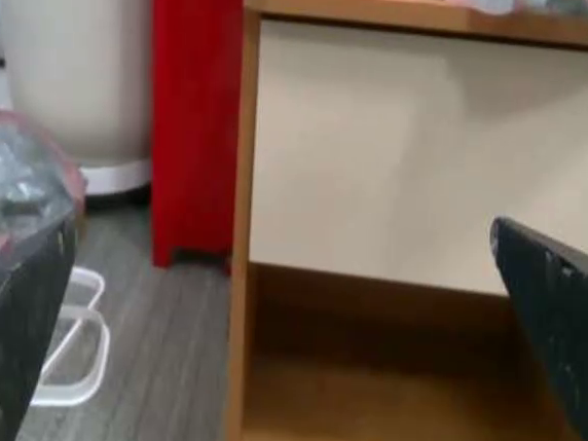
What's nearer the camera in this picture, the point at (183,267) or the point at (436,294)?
the point at (436,294)
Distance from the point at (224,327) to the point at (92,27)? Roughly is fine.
0.48 m
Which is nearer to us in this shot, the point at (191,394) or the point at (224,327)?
the point at (191,394)
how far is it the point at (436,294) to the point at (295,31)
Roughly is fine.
0.49 m
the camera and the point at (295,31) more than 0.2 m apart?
yes
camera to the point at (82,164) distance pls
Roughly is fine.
0.98 m
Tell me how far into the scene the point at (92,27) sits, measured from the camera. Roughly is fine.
0.89 m
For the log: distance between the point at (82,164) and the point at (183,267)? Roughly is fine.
0.27 m
